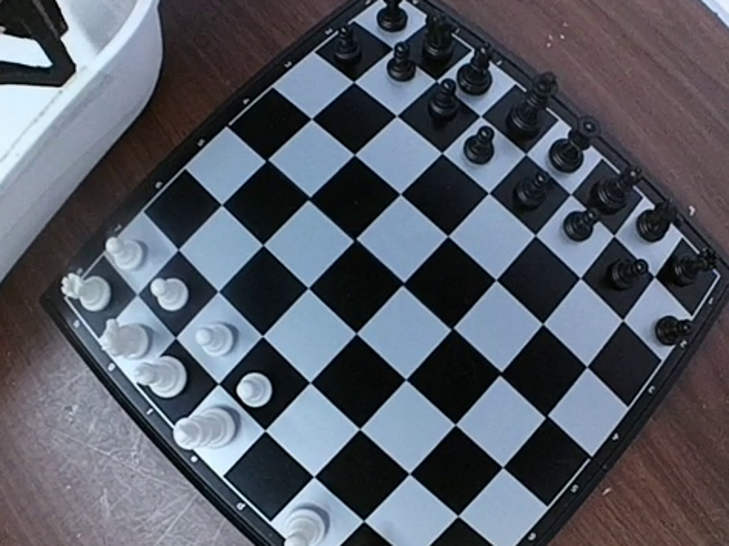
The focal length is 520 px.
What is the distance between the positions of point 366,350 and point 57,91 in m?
0.263

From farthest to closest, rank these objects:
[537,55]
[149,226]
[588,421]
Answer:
[537,55]
[149,226]
[588,421]

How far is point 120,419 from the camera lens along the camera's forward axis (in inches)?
9.90

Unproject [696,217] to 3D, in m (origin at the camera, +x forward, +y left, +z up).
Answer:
(0.270, -0.199, 0.037)

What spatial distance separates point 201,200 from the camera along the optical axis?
259 mm

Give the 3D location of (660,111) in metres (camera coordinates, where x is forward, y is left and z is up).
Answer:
(0.285, -0.187, 0.106)

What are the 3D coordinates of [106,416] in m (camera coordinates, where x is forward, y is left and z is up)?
(0.252, 0.141, -0.075)

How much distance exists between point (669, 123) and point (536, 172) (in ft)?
0.380

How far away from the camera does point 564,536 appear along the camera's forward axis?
0.234 metres

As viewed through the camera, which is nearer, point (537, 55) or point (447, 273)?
point (447, 273)

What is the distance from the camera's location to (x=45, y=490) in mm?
243

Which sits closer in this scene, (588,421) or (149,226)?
(588,421)

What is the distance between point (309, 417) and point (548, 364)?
0.117 meters

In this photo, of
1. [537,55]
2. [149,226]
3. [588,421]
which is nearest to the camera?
[588,421]

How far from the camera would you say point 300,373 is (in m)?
0.239

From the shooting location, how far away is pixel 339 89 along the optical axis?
0.887 ft

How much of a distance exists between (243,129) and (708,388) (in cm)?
29.8

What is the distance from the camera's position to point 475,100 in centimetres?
26.8

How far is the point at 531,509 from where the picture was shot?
224mm

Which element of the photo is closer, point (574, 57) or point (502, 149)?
point (502, 149)

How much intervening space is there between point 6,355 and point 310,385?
0.191 m

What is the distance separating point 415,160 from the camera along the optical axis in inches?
10.25

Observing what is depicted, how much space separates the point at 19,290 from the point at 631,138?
0.380 metres
